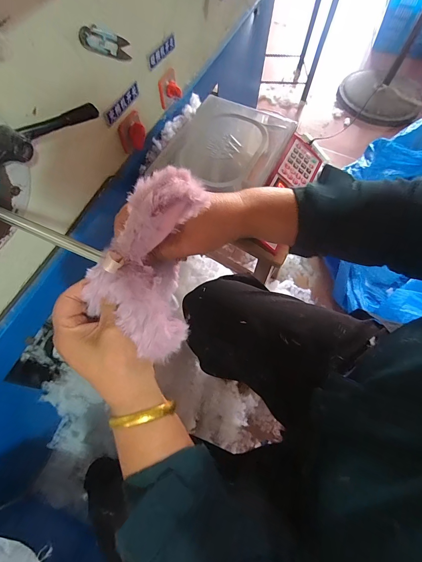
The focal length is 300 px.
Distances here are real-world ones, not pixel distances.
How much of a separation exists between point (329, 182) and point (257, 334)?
23.5cm

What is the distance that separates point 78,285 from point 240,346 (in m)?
0.263

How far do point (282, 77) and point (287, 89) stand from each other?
0.162 metres

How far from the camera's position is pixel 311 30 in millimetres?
1346

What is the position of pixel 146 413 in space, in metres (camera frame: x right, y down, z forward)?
(-0.055, 0.114, 0.258)

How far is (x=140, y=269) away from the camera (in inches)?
10.01

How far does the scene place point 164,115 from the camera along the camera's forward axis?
647 mm

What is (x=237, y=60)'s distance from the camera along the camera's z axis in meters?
1.271

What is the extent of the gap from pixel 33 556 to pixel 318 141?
1.543m

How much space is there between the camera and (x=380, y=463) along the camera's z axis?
192mm

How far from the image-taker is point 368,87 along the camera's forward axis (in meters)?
1.486

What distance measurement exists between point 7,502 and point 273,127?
102.7 cm

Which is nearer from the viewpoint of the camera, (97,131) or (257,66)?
(97,131)

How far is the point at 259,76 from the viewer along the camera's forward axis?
4.514 feet

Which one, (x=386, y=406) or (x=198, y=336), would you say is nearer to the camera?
(x=386, y=406)

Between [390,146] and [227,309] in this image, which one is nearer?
[227,309]

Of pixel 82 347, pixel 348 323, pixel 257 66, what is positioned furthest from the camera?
pixel 257 66

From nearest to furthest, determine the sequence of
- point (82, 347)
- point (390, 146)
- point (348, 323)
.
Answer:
point (82, 347)
point (348, 323)
point (390, 146)

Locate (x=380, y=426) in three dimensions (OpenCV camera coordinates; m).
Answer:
(0.117, 0.101, 0.206)

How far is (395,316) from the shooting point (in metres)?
0.952

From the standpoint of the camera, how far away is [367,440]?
0.208 metres

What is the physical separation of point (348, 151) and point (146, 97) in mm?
1108

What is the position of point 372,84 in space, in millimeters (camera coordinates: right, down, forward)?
(832, -1017, 1499)
